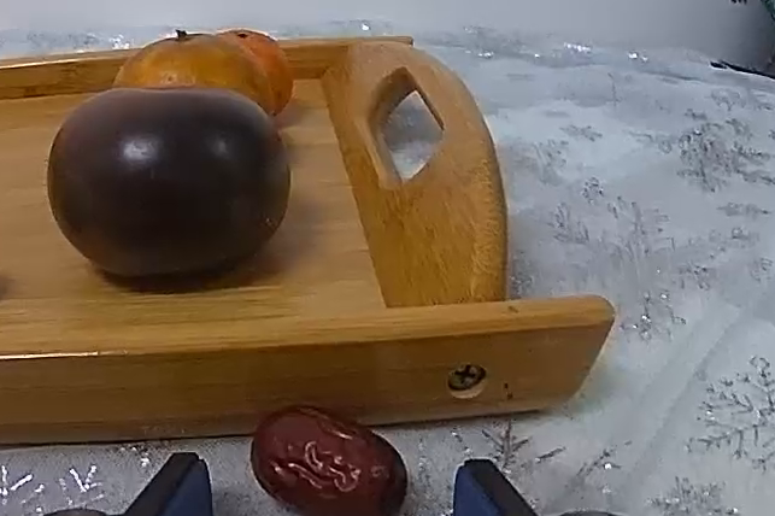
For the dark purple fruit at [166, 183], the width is 63 mm.
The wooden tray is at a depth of 179 mm.
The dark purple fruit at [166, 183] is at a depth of 213 mm.
